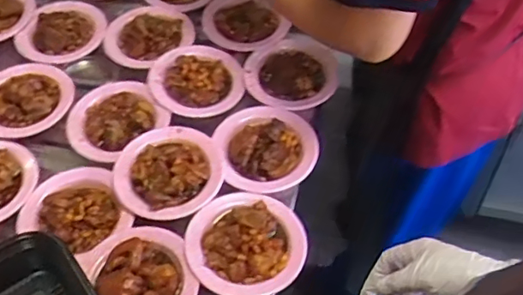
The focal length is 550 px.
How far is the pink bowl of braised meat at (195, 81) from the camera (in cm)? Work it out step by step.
Endpoints: (146, 81), (244, 81)
Actual size ≈ 15.6 cm
Size in the image = 244 − 146 = 98 px
Depth = focal length × actual size / size in the image = 550 × 15.6 / 98 = 87.6 cm
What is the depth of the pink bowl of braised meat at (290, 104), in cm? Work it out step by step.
Endpoints: (244, 73), (337, 72)
Actual size ≈ 15.1 cm
Size in the image = √((337 − 244)² + (73 − 72)²) = 93 px
Depth = focal length × actual size / size in the image = 550 × 15.1 / 93 = 89.3 cm
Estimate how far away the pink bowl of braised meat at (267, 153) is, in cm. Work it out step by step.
Endpoints: (212, 138), (318, 138)
Actual size ≈ 15.4 cm
Size in the image = 318 − 212 = 106 px
Depth = focal length × actual size / size in the image = 550 × 15.4 / 106 = 79.9 cm
